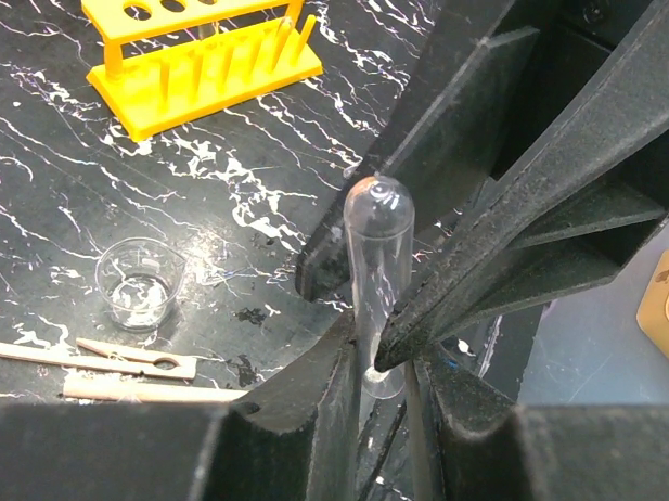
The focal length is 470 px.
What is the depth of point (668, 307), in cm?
63.6
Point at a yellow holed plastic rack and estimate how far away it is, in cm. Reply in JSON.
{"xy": [163, 87], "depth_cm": 42.2}
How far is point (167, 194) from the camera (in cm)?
43.4
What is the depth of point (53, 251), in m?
0.377
